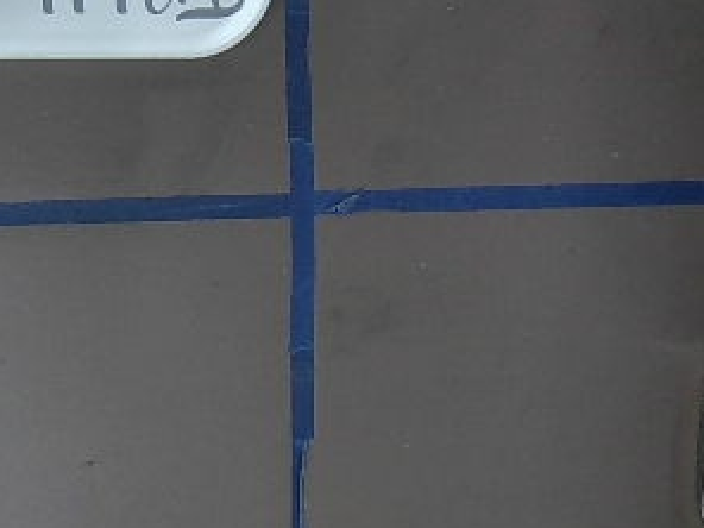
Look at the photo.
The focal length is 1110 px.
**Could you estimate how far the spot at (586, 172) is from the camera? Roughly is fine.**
48 cm

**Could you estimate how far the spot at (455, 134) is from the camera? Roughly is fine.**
47 cm

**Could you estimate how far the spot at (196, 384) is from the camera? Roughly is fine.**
47 cm

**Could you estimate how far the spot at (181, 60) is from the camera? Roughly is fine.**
45 cm

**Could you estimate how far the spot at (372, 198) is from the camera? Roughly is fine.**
47 cm

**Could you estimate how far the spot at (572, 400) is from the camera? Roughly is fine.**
49 cm

